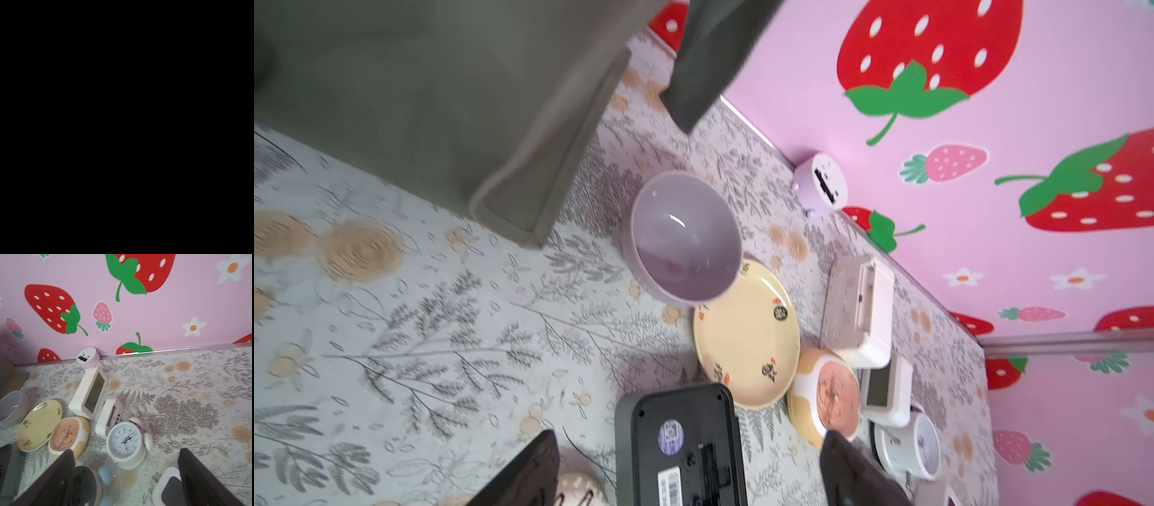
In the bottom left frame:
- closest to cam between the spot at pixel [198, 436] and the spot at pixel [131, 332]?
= spot at pixel [198, 436]
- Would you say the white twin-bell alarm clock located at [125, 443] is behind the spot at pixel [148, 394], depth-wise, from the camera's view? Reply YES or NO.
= NO
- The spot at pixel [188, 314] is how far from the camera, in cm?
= 39.5
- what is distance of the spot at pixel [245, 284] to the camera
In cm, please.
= 31.0
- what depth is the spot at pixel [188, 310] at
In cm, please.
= 38.8
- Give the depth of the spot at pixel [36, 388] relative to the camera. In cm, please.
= 58.0
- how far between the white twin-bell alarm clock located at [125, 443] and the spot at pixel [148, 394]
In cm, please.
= 15.1
